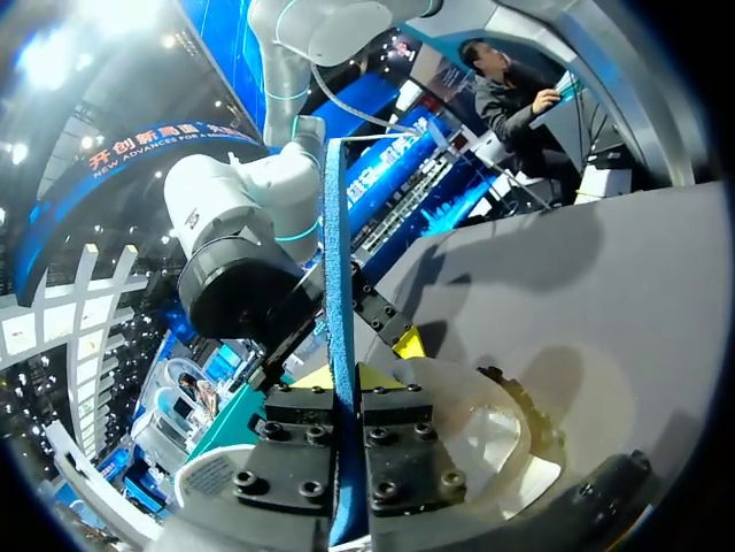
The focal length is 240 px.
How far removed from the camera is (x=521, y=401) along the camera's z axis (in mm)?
135

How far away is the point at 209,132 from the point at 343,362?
16.806 feet

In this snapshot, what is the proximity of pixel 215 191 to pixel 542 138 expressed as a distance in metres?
1.30

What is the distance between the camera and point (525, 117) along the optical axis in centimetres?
68.8

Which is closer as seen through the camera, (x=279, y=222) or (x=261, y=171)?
(x=261, y=171)

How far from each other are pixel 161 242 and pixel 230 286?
6.46 meters

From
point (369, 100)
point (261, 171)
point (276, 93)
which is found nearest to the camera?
point (261, 171)

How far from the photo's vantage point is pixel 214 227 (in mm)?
183

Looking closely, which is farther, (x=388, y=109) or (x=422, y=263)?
(x=388, y=109)

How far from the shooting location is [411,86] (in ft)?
12.79

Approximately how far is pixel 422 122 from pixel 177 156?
404.5 cm

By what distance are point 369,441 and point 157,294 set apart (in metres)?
7.83

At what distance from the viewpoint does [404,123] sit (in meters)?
2.04

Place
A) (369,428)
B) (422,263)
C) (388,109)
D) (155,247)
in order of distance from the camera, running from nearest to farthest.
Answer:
(369,428), (422,263), (388,109), (155,247)

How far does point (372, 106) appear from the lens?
202.1 centimetres

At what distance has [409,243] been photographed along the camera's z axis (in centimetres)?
225.4

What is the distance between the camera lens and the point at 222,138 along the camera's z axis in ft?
11.90

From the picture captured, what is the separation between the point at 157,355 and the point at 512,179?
831.2cm

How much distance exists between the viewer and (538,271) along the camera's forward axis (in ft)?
0.73

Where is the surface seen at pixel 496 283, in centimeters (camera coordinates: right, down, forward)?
(18.0, 1.1, 28.3)

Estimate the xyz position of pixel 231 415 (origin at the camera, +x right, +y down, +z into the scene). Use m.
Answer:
(-0.237, 0.261, 0.351)

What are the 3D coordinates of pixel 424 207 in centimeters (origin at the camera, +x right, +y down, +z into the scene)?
(62.5, -64.8, 222.0)

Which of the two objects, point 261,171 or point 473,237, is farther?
point 473,237
